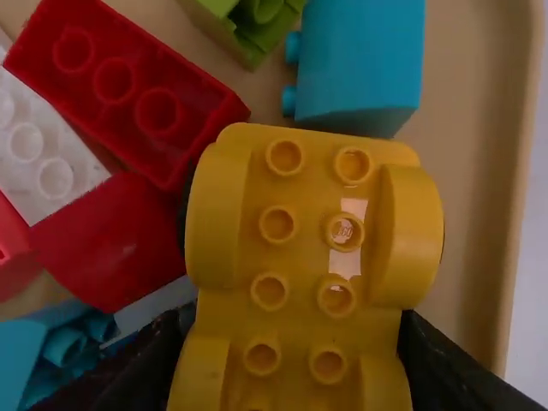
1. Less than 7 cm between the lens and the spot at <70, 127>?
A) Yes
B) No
B) No
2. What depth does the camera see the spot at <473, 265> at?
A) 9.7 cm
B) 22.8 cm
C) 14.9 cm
A) 9.7 cm
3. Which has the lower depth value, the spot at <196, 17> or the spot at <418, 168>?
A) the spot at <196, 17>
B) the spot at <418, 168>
B) the spot at <418, 168>
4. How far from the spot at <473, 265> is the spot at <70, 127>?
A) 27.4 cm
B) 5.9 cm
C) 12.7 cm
C) 12.7 cm
